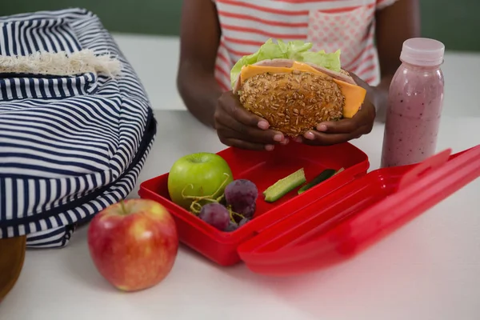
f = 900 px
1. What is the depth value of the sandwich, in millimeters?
It's about 871 mm away.
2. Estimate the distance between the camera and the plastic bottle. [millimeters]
The plastic bottle sits about 869 mm away.
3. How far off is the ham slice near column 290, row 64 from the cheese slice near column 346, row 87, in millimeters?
They're about 60 mm apart.
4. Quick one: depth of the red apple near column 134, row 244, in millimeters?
Approximately 730 mm.
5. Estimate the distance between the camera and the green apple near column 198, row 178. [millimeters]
Around 828 mm.
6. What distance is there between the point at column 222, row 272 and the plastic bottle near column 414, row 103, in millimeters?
approx 253 mm
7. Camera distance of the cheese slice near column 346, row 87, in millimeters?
889 mm.
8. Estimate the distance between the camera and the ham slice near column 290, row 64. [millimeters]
Close to 892 mm.
